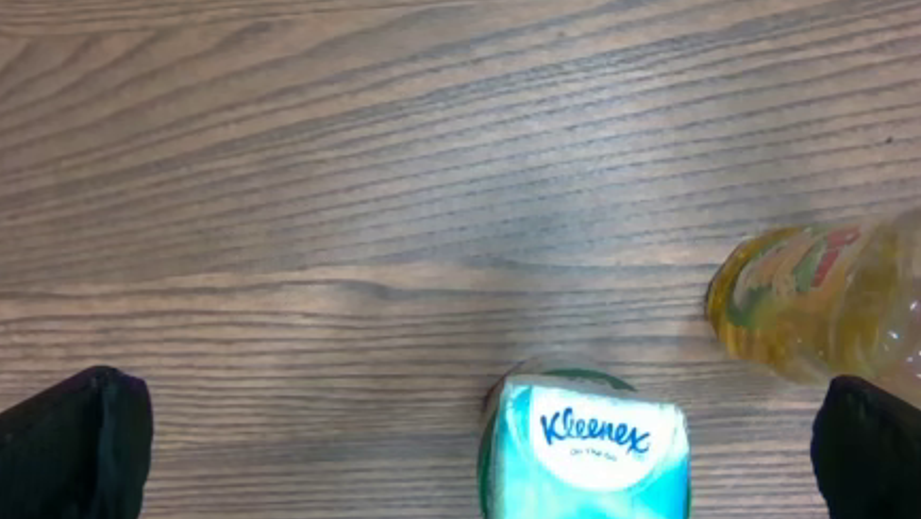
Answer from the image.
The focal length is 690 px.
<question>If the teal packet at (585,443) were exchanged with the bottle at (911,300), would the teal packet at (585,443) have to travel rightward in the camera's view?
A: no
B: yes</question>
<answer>B</answer>
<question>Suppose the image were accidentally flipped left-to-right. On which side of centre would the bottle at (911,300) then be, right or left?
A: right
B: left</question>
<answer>B</answer>
